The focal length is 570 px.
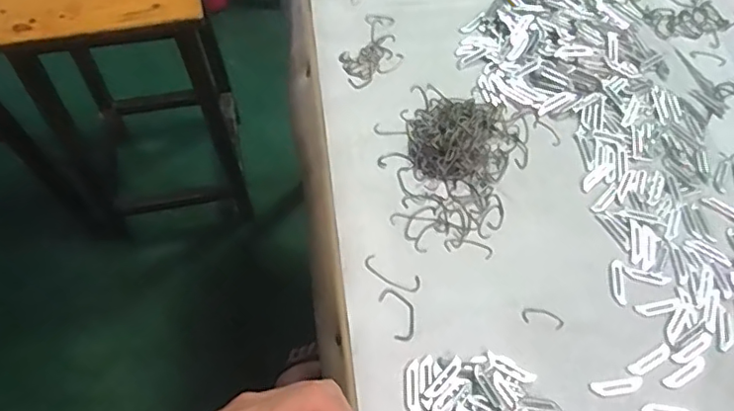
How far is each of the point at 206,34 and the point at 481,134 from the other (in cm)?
96.0

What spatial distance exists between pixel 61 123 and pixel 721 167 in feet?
4.320

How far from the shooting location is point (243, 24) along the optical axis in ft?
5.377

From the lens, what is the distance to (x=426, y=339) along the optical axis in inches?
18.06

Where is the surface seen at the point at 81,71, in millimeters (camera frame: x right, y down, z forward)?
(-630, -296, 1259)

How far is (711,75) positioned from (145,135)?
1.238m

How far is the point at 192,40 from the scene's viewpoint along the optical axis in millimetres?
1003

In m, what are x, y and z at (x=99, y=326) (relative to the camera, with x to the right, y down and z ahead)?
(-0.594, 0.269, 1.269)

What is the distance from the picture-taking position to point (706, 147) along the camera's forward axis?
0.562 meters

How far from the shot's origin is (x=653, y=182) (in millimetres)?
537

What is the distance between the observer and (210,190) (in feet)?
4.214

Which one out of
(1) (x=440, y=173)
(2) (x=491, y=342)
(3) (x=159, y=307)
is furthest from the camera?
(3) (x=159, y=307)

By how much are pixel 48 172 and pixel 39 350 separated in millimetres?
429

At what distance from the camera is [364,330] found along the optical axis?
1.509 ft

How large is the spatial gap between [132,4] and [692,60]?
2.421 ft

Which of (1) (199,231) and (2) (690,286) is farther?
(1) (199,231)

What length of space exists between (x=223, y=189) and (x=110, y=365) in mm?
453

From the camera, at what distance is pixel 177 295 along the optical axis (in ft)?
4.242

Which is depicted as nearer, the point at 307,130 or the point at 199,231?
the point at 307,130

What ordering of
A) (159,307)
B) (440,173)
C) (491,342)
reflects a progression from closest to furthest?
(491,342)
(440,173)
(159,307)

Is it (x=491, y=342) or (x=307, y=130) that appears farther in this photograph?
(x=307, y=130)

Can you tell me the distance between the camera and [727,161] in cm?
55.6

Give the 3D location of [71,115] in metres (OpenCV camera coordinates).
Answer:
(-0.683, -0.209, 1.321)
